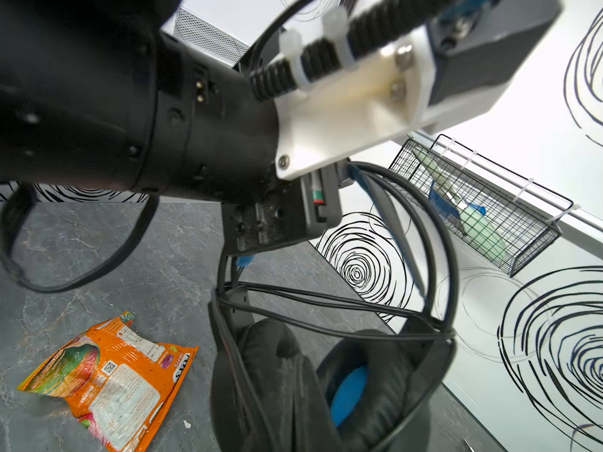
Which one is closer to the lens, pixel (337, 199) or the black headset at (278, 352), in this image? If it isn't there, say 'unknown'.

pixel (337, 199)

